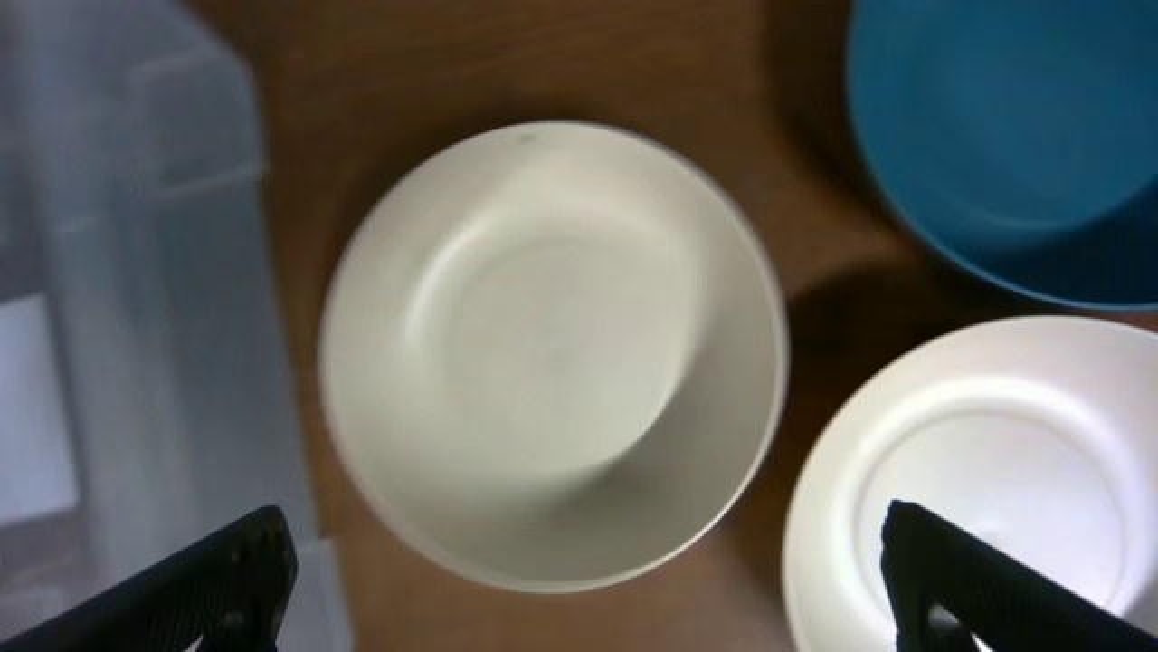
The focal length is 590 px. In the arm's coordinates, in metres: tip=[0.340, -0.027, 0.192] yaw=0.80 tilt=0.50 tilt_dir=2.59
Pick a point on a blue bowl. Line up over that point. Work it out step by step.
Blue bowl: at (1003, 87)
Where the gripper would land: (623, 416)
Gap right in the picture ~ 0.181 m
Gap up in the picture ~ 0.157 m
Picture right, in the arm's axes = (cos(yaw), sin(yaw)) = (cos(0.80), sin(0.80)) = (0.697, 0.717)
Picture up, in the arm's axes = (-sin(yaw), cos(yaw)) = (-0.717, 0.697)
Move = gap right * picture right + gap up * picture up = 0.181 * (0.697, 0.717) + 0.157 * (-0.717, 0.697) = (0.014, 0.239) m
Goal = tip + move = (0.340, -0.027) + (0.014, 0.239) = (0.354, 0.212) m
Distance to move = sqrt(0.014**2 + 0.239**2) = 0.239 m
Already lined up (within 0.02 m)? 0.239 >= 0.02, so no
